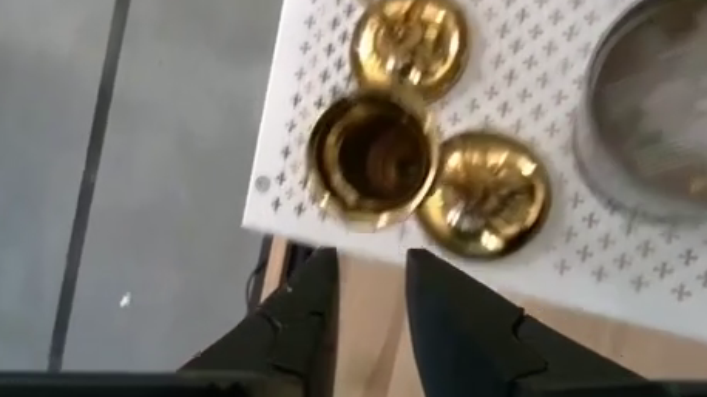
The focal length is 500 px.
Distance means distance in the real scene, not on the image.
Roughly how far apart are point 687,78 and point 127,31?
1898mm

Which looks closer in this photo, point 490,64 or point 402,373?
point 490,64

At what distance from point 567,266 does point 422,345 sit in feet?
0.563

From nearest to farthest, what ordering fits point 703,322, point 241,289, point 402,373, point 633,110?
point 633,110 < point 703,322 < point 402,373 < point 241,289

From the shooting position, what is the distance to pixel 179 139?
1.623 metres

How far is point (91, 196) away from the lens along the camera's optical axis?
176.3cm

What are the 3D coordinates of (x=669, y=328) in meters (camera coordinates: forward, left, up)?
(0.224, -0.138, -0.057)

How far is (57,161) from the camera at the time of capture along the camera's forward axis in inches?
72.39

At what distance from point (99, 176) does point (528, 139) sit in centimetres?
180.9

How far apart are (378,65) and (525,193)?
0.325 feet

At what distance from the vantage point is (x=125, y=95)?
5.651 ft

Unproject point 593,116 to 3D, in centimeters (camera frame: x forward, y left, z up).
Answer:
(17.3, -8.1, 2.8)

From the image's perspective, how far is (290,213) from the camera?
0.973ft

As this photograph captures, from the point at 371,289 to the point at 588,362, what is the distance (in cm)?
38.1

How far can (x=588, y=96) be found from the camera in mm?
174

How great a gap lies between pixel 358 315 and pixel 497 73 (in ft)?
0.847

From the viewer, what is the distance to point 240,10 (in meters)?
1.552

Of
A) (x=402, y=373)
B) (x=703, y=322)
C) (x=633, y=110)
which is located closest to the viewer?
(x=633, y=110)

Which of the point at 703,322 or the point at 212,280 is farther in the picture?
the point at 212,280

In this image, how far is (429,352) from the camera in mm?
88

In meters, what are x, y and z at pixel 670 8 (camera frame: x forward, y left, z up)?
(0.165, -0.102, 0.061)

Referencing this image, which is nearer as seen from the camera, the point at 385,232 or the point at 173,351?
the point at 385,232

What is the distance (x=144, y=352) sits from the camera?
1643 mm
